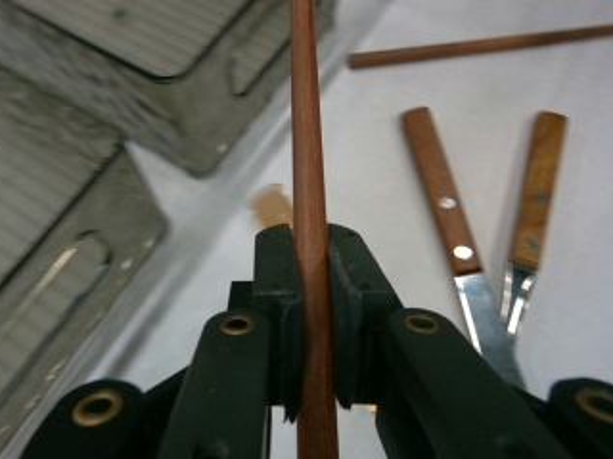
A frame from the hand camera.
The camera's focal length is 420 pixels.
(1) The slim reddish-brown wooden chopstick @ (305, 144) — depth?
Solution: 11.5cm
(2) Looking at this photo, what's the depth of point (324, 37)?
Solution: 27.5cm
(3) Which is more close to camera, point (533, 289) or point (550, 46)?
Solution: point (533, 289)
(4) How far does point (564, 264) lie from the point of view of this shot?
Solution: 21.6cm
(5) Work out how far point (322, 259) is from the camera's viewpoint.
Solution: 9.6cm
(6) is the camera less than 20cm away from point (343, 264)
Solution: yes
(7) distance from the slim reddish-brown wooden chopstick @ (305, 144) to point (324, 37)?
Solution: 19.0cm
(8) How far is point (552, 196) from me, looking through this camera?
Solution: 21.9cm
